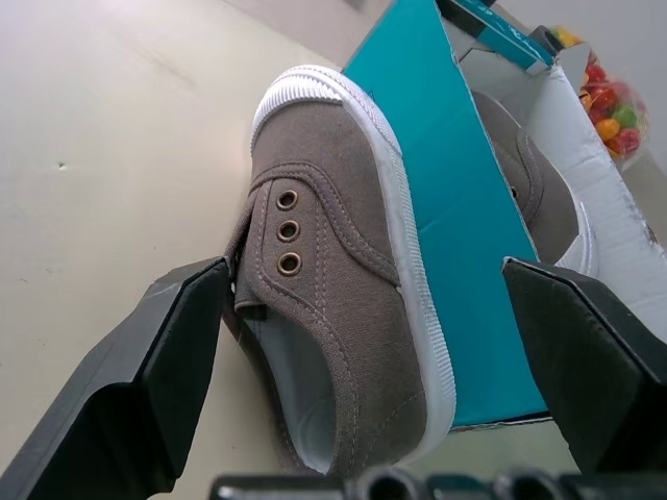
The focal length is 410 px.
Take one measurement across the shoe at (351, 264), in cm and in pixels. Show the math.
True size ≈ 5.8 cm
Endpoints: (235, 292), (419, 249)
Size in pixels = sqrt((419 - 235)^2 + (292 - 249)^2) = 189 px
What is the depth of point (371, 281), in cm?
12.0
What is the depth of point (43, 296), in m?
0.126
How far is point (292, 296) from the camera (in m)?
0.110
